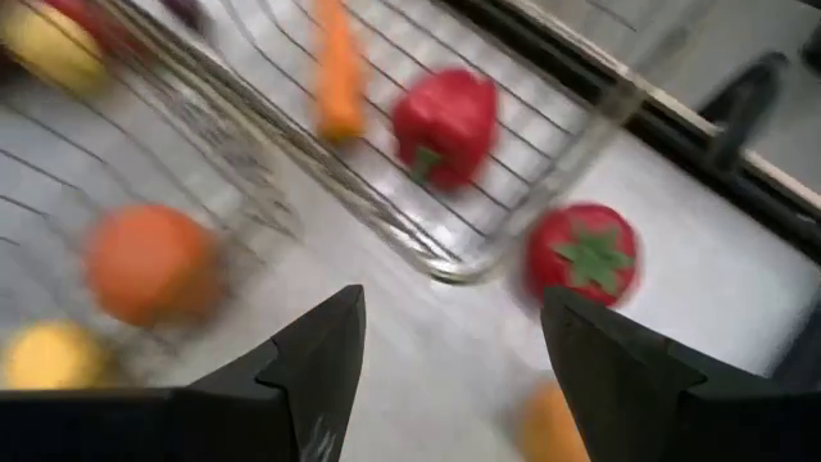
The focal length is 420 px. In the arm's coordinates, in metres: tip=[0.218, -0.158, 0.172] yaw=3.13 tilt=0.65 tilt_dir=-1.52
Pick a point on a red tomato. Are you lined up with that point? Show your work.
Red tomato: pixel (584, 252)
Where the gripper would land, going straight down: (443, 339)
Gap right in the picture ≈ 0.078 m
Gap up in the picture ≈ 0.045 m
Picture right, in the arm's axes = (cos(yaw), sin(yaw)) = (cos(3.13), sin(3.13)) = (-1.000, 0.012)
Picture up, in the arm's axes = (-sin(yaw), cos(yaw)) = (-0.012, -1.000)
Move = gap right · picture right + gap up · picture up = 0.078 · (-1.000, 0.012) + 0.045 · (-0.012, -1.000) = (-0.079, -0.044) m
New position = tip + move = (0.218, -0.158) + (-0.079, -0.044) = (0.139, -0.202) m
Length of the move = √((-0.079)² + (-0.044)²) = 0.090 m
Lined up (within 0.02 m)? 0.090 ≥ 0.02, so no
